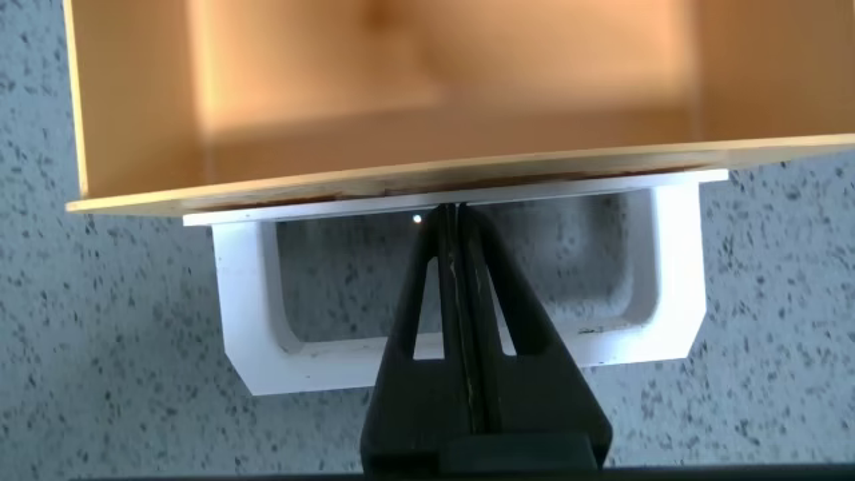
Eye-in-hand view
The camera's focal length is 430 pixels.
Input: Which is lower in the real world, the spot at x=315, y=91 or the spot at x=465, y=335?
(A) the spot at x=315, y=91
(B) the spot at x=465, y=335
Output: A
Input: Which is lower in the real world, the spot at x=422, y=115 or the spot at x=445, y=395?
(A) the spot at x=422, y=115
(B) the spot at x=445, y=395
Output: A
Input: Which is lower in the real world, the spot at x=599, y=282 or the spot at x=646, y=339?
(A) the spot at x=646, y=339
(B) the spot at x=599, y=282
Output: B
